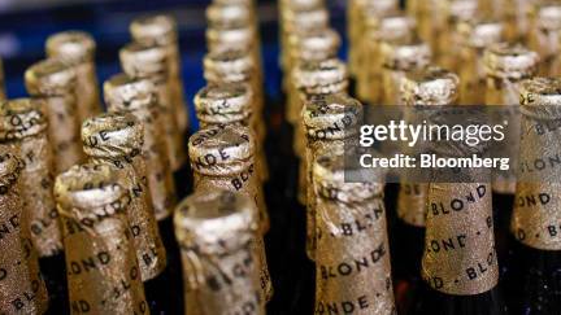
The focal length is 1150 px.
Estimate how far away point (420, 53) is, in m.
0.612
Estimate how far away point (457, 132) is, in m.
0.484
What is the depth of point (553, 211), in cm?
52.5
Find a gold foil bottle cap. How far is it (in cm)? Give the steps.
Pixel: (216, 221)
Edges: (174, 223), (257, 218)
Size in the image = sqrt((257 - 174)^2 + (223 - 218)^2) = 83 px
Actual size ≈ 3.0 cm
Depth = focal length * actual size / size in the image = 1150 * 3.0 / 83 = 41.6 cm
